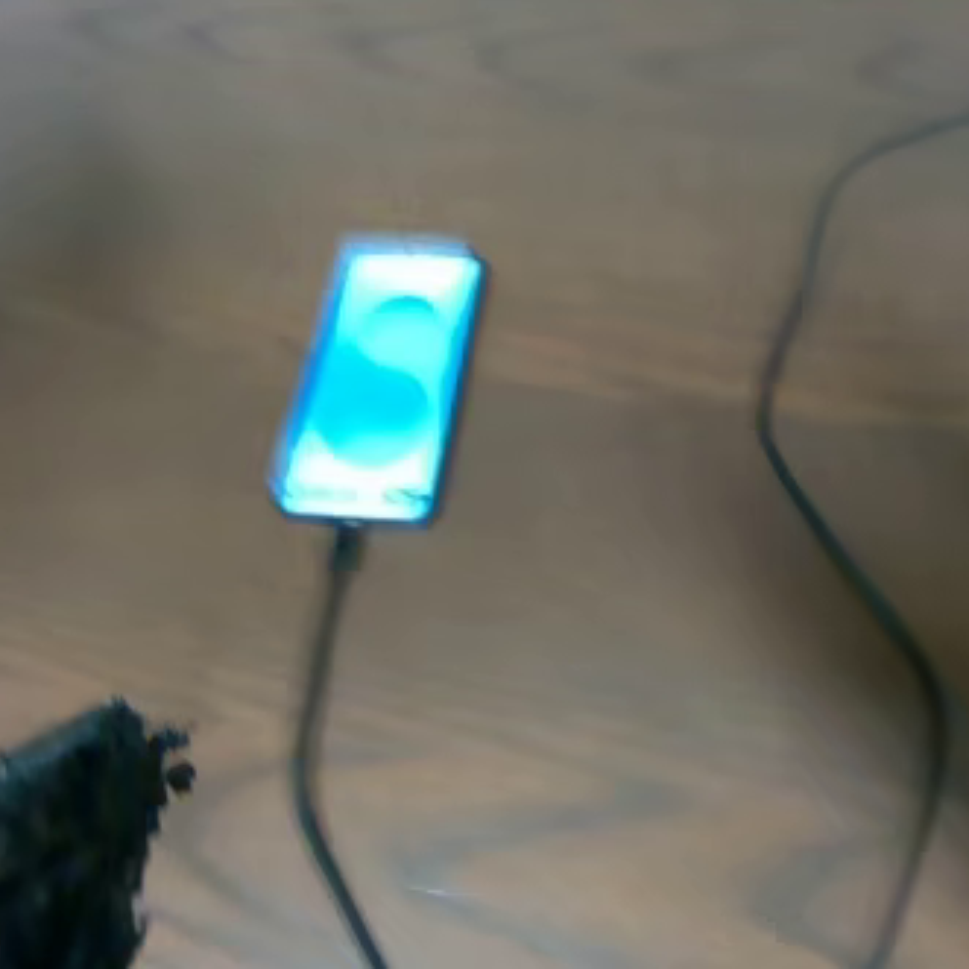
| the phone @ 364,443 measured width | 81mm |
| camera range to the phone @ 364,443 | 447mm |
